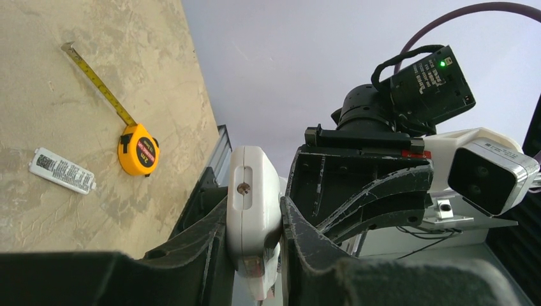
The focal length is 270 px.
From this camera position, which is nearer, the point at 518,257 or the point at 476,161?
the point at 476,161

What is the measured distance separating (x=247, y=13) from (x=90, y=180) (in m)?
0.535

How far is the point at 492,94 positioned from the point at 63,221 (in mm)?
948

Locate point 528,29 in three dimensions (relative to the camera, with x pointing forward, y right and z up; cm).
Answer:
(65.1, 60.8, 30.3)

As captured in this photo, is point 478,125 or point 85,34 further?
point 478,125

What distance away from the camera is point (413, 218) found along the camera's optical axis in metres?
0.218

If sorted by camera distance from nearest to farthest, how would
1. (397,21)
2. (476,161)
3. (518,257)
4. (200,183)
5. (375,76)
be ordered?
(476,161) → (375,76) → (200,183) → (397,21) → (518,257)

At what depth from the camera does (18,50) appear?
0.740 feet

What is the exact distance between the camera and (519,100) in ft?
2.421

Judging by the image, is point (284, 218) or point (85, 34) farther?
point (85, 34)

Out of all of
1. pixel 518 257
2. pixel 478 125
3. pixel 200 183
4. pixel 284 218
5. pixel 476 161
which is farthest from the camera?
pixel 518 257

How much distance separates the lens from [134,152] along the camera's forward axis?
33.0 cm

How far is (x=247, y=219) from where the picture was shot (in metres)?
0.100

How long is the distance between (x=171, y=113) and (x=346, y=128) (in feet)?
1.125

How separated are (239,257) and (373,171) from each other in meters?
0.136

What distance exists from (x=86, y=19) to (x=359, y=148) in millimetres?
329

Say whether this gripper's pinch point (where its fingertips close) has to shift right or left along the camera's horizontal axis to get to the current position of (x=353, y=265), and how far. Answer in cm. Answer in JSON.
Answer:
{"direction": "right", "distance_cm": 1.7}

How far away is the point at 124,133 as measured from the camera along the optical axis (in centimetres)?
34.0

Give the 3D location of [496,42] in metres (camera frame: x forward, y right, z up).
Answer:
(0.668, 0.546, 0.279)

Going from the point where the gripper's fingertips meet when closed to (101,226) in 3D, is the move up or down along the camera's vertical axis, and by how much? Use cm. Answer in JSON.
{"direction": "down", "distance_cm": 5.1}

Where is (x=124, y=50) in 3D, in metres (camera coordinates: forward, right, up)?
(0.370, -0.204, 0.142)

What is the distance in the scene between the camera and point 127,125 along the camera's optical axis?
1.146ft

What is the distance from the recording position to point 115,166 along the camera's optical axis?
32.1 cm

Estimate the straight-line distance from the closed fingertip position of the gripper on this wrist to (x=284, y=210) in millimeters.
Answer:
33

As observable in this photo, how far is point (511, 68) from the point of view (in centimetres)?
69.8

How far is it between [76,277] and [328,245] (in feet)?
0.215

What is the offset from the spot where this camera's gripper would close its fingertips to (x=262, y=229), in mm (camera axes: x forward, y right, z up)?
(-50, 4, -2)
